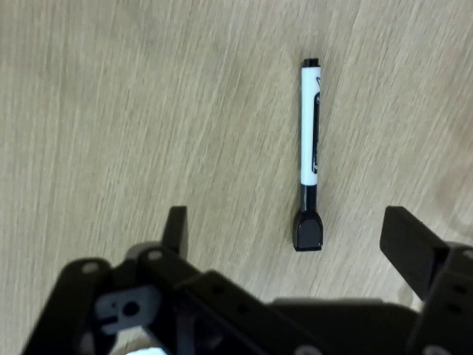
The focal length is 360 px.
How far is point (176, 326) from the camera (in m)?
0.099
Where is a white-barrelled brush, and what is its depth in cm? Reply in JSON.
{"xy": [309, 155], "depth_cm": 21.8}
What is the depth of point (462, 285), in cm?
9.3
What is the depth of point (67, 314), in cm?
8.9
